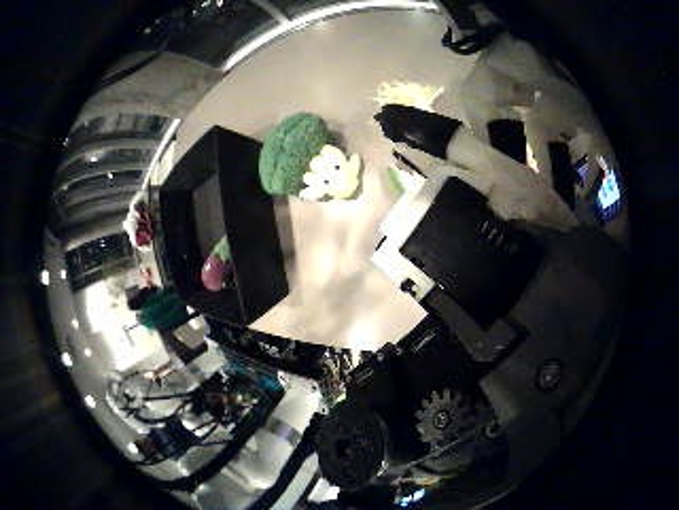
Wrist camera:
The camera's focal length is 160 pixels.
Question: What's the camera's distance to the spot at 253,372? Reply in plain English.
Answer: In this image, the depth of the spot at 253,372 is roughly 453 millimetres.

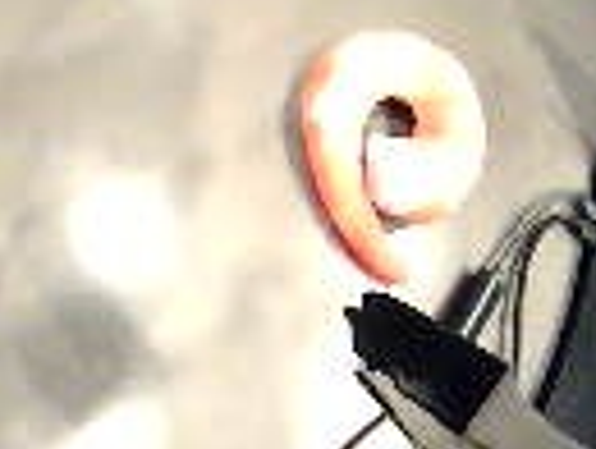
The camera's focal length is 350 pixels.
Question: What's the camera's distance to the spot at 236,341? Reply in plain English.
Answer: In this image, the depth of the spot at 236,341 is roughly 190 millimetres.

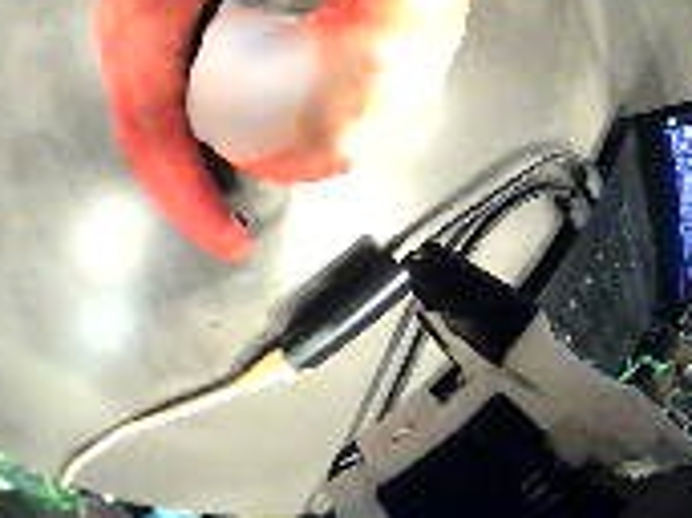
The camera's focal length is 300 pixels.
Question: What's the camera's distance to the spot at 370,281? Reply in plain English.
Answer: In this image, the depth of the spot at 370,281 is roughly 127 millimetres.

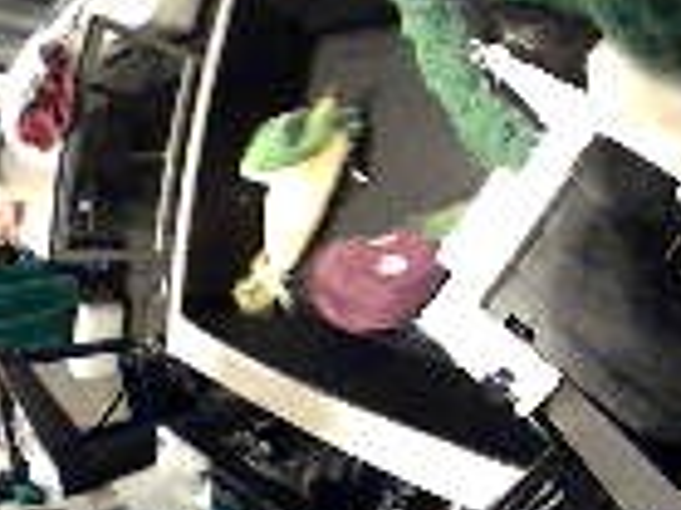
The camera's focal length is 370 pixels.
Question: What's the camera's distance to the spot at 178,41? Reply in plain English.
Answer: In this image, the depth of the spot at 178,41 is roughly 1889 millimetres.

